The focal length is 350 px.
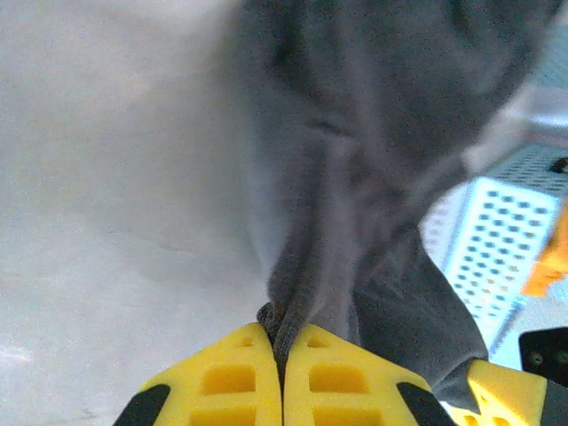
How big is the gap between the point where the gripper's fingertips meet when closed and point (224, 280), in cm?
7.8

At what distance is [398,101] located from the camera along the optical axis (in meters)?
0.204

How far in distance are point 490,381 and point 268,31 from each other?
0.212 metres

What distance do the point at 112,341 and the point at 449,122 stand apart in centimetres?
26.2

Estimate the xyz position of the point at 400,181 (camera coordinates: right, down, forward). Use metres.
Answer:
(0.083, -0.022, 0.237)

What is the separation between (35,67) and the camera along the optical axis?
8.7 centimetres

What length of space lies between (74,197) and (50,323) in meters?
0.045

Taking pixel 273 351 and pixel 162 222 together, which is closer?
pixel 273 351

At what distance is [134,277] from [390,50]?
0.165 metres

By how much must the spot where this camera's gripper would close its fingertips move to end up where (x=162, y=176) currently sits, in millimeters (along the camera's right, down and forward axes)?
(-42, -49, 30)

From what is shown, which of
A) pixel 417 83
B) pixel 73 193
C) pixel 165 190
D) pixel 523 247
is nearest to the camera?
pixel 73 193

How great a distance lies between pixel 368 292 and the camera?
221mm

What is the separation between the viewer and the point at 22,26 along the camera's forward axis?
0.082 m

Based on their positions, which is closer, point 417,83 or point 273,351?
point 273,351

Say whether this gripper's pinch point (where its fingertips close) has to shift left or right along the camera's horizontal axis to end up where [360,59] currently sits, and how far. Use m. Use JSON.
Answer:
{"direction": "right", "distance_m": 0.038}

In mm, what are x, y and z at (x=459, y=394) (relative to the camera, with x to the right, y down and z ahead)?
(106, 106, 203)

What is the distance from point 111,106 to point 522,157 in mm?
484

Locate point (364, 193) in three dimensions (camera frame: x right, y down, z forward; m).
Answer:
(0.051, -0.013, 0.209)

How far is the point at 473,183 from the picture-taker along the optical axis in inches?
15.35

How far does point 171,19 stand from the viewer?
0.105 metres

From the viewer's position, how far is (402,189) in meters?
0.241

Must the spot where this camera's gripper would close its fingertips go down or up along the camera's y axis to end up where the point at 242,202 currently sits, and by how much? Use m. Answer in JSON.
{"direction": "up", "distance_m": 0.040}

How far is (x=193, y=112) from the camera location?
122 mm

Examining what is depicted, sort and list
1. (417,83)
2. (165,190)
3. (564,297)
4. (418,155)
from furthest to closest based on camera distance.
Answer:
(564,297) > (418,155) > (417,83) > (165,190)

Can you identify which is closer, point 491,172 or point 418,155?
point 418,155

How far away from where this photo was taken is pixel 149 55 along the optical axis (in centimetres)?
10.4

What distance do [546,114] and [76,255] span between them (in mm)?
546
